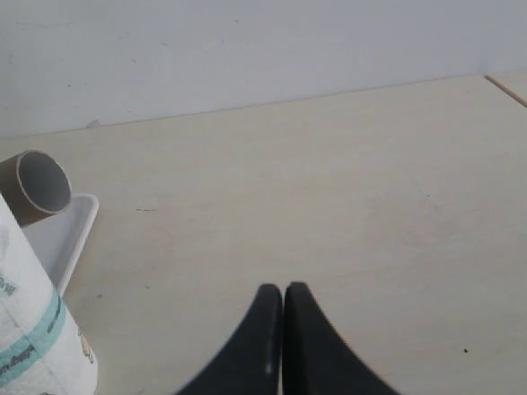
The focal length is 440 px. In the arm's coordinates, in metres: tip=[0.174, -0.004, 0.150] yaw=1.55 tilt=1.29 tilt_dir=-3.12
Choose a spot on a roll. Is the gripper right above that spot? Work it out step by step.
Roll: pixel (37, 359)
Where the gripper would land: below the image
Offset right in the image ≈ -0.157 m
Offset up in the image ≈ 0.072 m
Image right, in the arm's axes = (cos(yaw), sin(yaw)) = (cos(1.55), sin(1.55)) = (0.021, 1.000)
Image up, in the arm's axes = (-sin(yaw), cos(yaw)) = (-1.000, 0.021)
Move = offset right × image right + offset up × image up = -0.157 × (0.021, 1.000) + 0.072 × (-1.000, 0.021) = (-0.075, -0.155) m
Target = tip + move = (0.174, -0.004) + (-0.075, -0.155) = (0.099, -0.159) m
Distance to move = √((-0.075)² + (-0.155)²) = 0.172 m
Lined up (within 0.02 m)? 0.172 ≥ 0.02, so no
